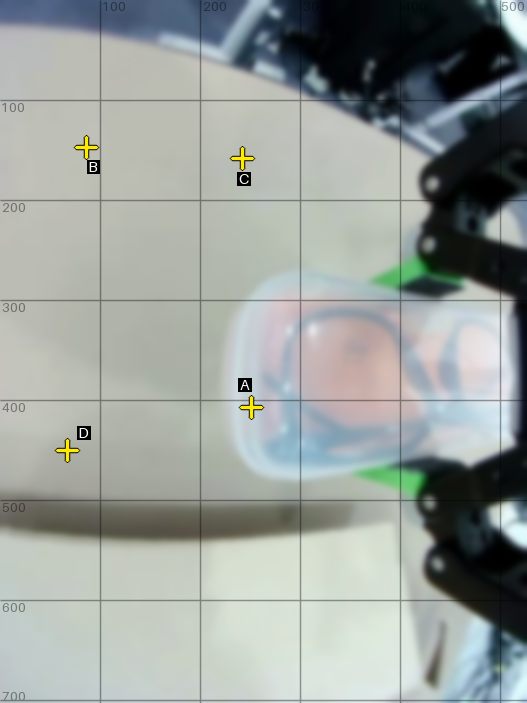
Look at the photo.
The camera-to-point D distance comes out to 20 cm.
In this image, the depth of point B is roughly 20 cm.
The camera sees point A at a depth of 10 cm.
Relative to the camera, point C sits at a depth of 25 cm.
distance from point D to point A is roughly 15 cm
